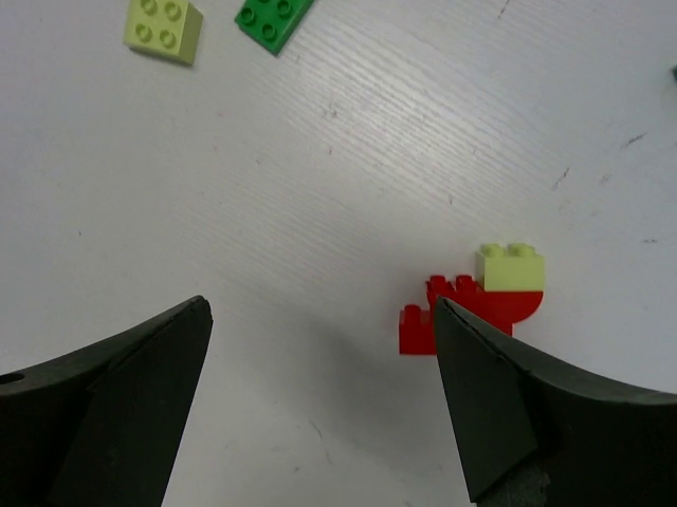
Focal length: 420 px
Question: Suppose the lens faces north horizontally: is the red lego near (501, 308) more to the west or east of the image centre?
Answer: east

Question: Suppose a sheet of paper hides the photo's left half. Would most of the yellow-green lego near (163, 26) be hidden?
Answer: yes

Question: Which side edge of the image is the yellow-green lego near (163, 26) close to, right or left?
Answer: left

Question: With the camera's leftward direction counted as positive, is the sideways correction the gripper needs to line up with the red lego near (501, 308) positive or negative?
Answer: negative

